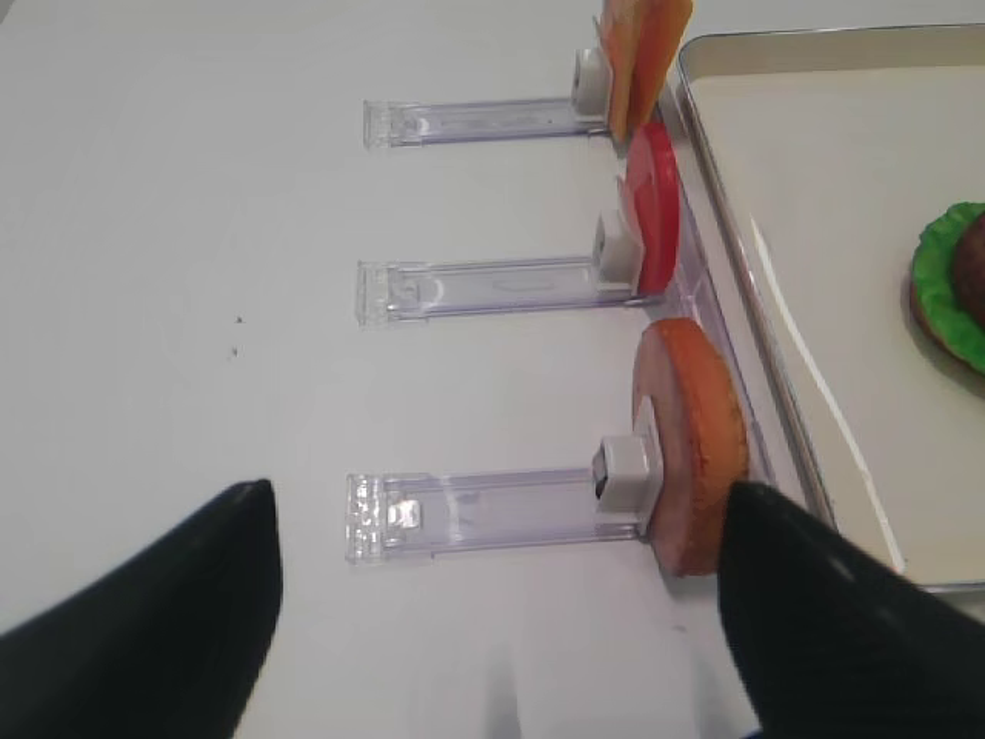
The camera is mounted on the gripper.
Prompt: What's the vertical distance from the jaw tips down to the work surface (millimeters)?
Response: ~199 mm.

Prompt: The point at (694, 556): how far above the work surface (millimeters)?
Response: ~53 mm.

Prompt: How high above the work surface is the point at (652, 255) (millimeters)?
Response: ~46 mm.

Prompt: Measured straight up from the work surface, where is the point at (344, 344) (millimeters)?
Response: ~0 mm.

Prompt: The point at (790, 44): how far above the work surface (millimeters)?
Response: ~16 mm.

